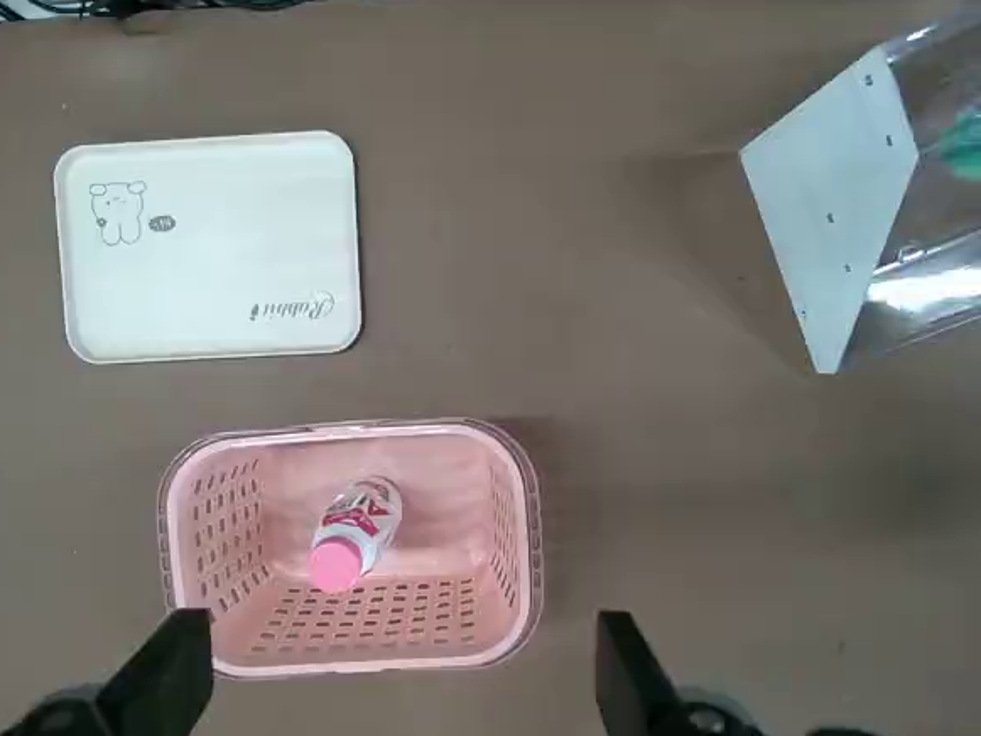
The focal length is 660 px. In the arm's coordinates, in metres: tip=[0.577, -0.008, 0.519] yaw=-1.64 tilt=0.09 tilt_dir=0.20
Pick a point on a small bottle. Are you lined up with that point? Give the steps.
Small bottle: pixel (360, 524)
Going straight down, the gripper lands at: (456, 435)
Offset right in the image ≈ -0.072 m
Offset up in the image ≈ -0.057 m
Image right, in the arm's axes = (cos(yaw), sin(yaw)) = (cos(-1.64), sin(-1.64)) = (-0.069, -0.998)
Image up, in the arm's axes = (-sin(yaw), cos(yaw)) = (0.998, -0.069)
Move = offset right · image right + offset up · image up = -0.072 · (-0.069, -0.998) + (-0.057) · (0.998, -0.069) = (-0.052, 0.076) m
Goal = tip + move = (0.577, -0.008) + (-0.052, 0.076) = (0.525, 0.068) m
Length of the move = √((-0.052)² + 0.076²) = 0.092 m
Lined up (within 0.02 m)? 0.092 ≥ 0.02, so no
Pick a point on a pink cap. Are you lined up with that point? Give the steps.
Pink cap: pixel (336, 557)
Going straight down, the gripper lands at: (456, 435)
Offset right in the image ≈ -0.082 m
Offset up in the image ≈ -0.073 m
Image right, in the arm's axes = (cos(yaw), sin(yaw)) = (cos(-1.64), sin(-1.64)) = (-0.069, -0.998)
Image up, in the arm's axes = (-sin(yaw), cos(yaw)) = (0.998, -0.069)
Move = offset right · image right + offset up · image up = -0.082 · (-0.069, -0.998) + (-0.073) · (0.998, -0.069) = (-0.067, 0.087) m
Goal = tip + move = (0.577, -0.008) + (-0.067, 0.087) = (0.510, 0.079) m
Length of the move = √((-0.067)² + 0.087²) = 0.110 m
Lined up (within 0.02 m)? 0.110 ≥ 0.02, so no
